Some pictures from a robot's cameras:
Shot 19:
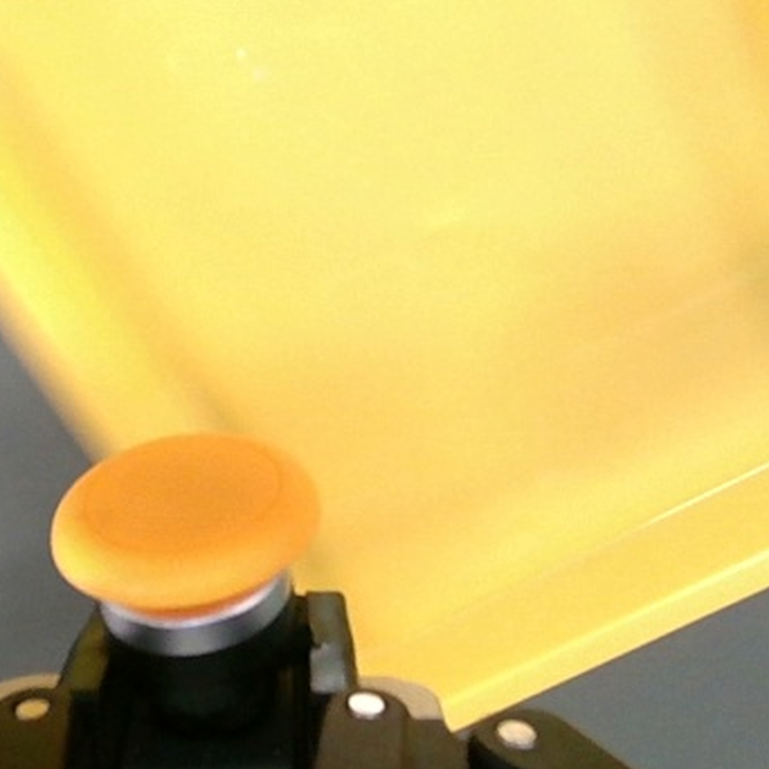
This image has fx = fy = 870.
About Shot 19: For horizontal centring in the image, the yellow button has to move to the right.
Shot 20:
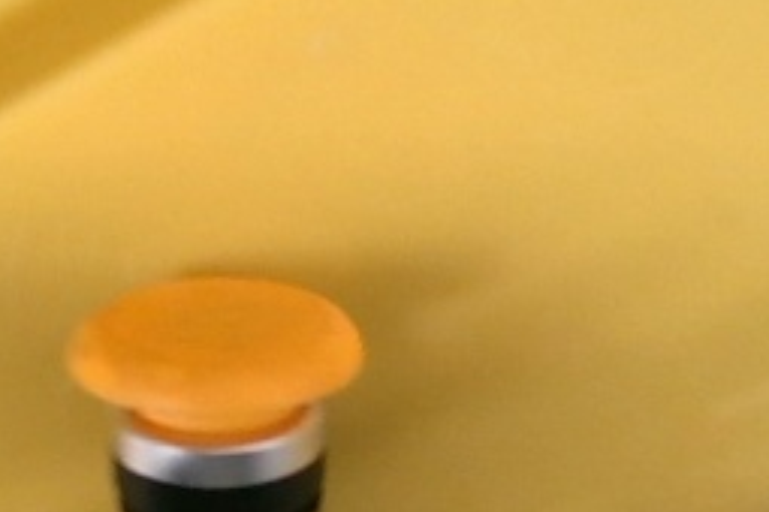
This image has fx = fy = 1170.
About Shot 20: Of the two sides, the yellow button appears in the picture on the left.
